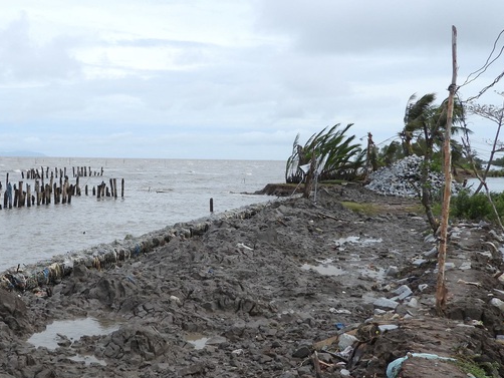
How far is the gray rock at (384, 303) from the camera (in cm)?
837.5
